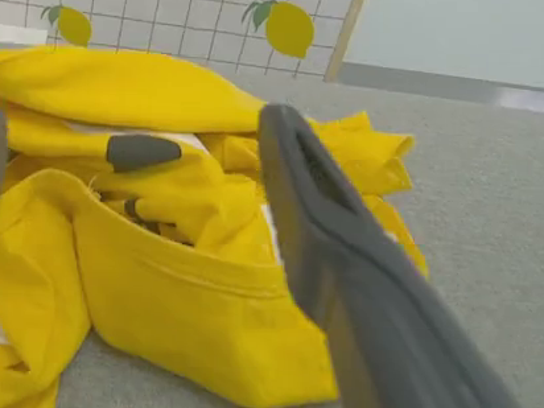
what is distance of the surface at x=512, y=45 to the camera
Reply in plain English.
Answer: Measured from the camera, the surface at x=512, y=45 is 132.3 centimetres away.
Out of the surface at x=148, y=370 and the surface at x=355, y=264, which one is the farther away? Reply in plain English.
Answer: Of the surface at x=148, y=370 and the surface at x=355, y=264, the one with the larger depth is the surface at x=148, y=370.
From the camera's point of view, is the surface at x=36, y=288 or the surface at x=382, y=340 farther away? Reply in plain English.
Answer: Of the surface at x=382, y=340 and the surface at x=36, y=288, the more distant from the viewpoint is the surface at x=36, y=288.
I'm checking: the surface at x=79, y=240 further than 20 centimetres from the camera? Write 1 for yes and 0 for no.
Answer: 1
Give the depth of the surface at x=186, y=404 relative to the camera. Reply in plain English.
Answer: In camera coordinates, the surface at x=186, y=404 has a depth of 24.3 centimetres.
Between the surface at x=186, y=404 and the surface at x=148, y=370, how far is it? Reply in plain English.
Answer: The segment joining the surface at x=148, y=370 and the surface at x=186, y=404 has a length of 1.8 centimetres.
